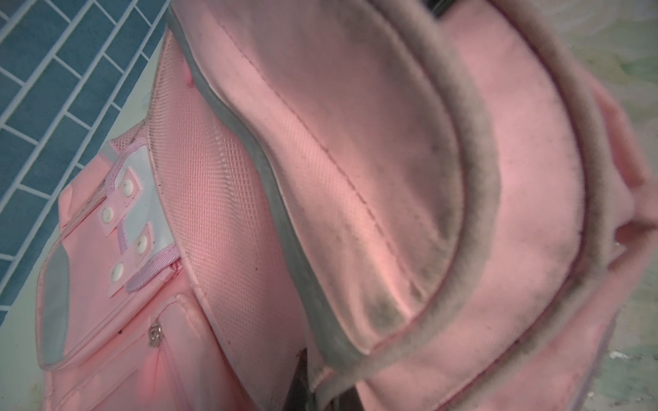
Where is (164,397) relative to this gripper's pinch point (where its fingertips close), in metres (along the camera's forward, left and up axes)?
(0.029, 0.083, -0.037)

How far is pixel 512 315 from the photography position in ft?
0.218

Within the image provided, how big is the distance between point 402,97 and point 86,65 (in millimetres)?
604

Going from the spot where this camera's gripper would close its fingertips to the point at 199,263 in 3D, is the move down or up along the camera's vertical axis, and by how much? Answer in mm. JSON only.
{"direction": "up", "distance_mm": 30}

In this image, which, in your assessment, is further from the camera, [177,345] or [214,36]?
[177,345]

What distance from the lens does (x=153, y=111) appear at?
14.4 cm

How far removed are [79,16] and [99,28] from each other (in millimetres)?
26

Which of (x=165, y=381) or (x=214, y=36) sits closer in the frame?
(x=214, y=36)

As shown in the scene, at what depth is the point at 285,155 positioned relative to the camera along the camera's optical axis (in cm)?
6.8

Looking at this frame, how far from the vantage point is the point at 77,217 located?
22.2 cm

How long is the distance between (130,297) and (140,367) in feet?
0.142

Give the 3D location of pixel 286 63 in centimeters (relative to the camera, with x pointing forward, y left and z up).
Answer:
(6.9, 1.0, 4.4)

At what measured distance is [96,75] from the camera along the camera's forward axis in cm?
41.9

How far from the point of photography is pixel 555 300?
6.5 cm

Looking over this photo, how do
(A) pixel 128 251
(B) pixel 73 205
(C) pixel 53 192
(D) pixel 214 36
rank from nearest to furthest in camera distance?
(D) pixel 214 36, (A) pixel 128 251, (B) pixel 73 205, (C) pixel 53 192

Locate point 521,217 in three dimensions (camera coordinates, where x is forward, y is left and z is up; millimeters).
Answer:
(63, -55, 1)

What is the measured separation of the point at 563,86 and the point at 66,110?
60.4 cm

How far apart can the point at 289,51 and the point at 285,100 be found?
0.012 metres

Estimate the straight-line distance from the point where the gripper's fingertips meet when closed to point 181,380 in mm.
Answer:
83

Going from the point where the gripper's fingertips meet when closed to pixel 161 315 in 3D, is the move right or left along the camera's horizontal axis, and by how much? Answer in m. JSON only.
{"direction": "left", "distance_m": 0.092}

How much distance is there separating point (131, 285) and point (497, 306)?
19.9 centimetres

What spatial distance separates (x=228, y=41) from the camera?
79 mm

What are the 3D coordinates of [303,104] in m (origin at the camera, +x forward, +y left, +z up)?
(0.069, 0.005, 0.033)

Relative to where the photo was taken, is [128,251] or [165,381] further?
[128,251]

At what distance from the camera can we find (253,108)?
0.073 metres

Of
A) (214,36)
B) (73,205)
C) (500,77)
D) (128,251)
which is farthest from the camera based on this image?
(73,205)

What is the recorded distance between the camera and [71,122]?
39.2cm
